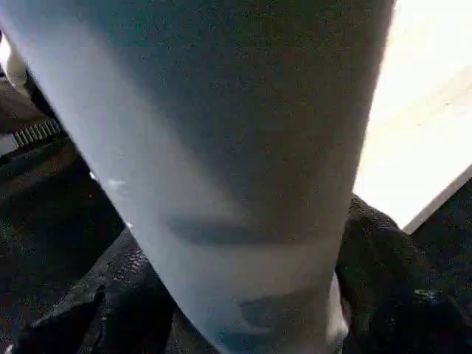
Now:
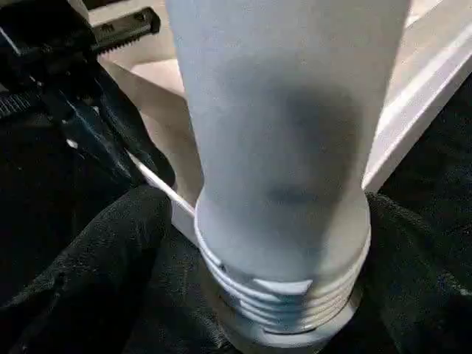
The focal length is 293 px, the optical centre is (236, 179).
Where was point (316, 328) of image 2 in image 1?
out of view
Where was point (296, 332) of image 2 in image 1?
out of view
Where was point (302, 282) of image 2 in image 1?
out of view
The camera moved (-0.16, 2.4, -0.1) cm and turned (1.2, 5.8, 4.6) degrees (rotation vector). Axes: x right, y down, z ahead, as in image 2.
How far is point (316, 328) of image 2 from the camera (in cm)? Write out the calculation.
In image 1: out of view, so can't triangulate
Depth ~ 7.5 cm
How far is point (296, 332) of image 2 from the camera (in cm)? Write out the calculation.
In image 1: out of view, so can't triangulate
Depth ~ 7.3 cm
